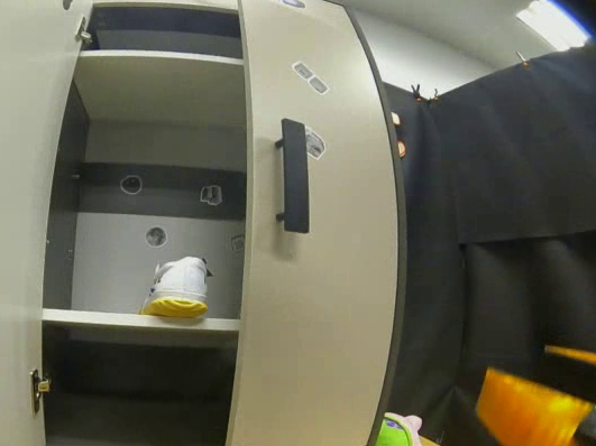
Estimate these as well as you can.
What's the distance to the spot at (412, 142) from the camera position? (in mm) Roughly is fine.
1408 mm, roughly.
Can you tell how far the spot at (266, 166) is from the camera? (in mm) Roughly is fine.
The spot at (266, 166) sits about 413 mm away.
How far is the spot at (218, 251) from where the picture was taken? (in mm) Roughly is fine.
Maybe 767 mm.
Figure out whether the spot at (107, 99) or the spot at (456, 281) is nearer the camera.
The spot at (107, 99).
